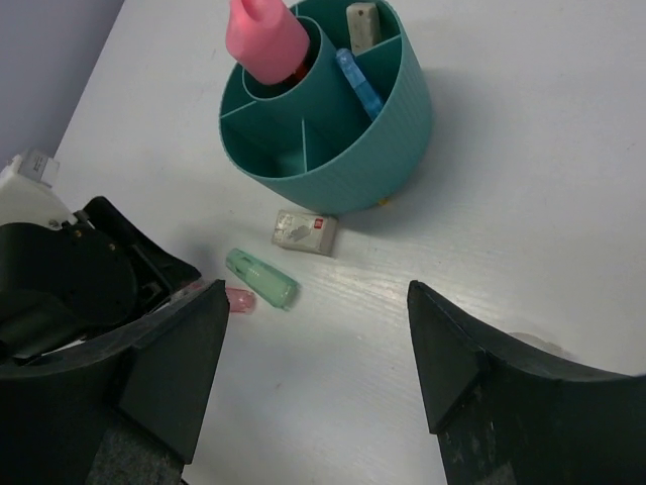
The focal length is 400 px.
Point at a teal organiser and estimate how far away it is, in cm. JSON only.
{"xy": [306, 138], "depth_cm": 25.2}
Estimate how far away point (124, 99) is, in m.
0.573
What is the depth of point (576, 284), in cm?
24.0
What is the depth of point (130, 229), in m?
0.323
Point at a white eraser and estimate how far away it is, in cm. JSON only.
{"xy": [364, 27], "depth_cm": 27.1}
